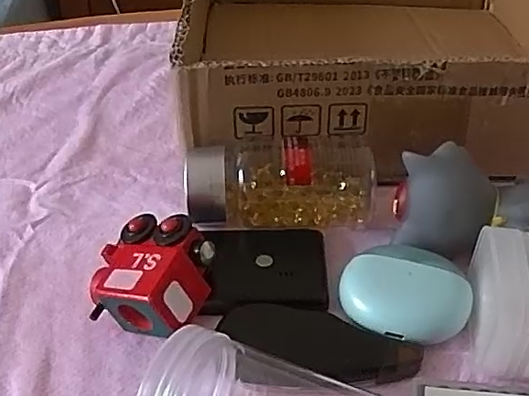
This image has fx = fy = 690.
Query: Measure the width of the red toy engine from the image. Give it in inches.
Result: Looks like 1.9 in.
Query: The red toy engine or the cardboard box, farther from camera?
Result: The farther one is the cardboard box.
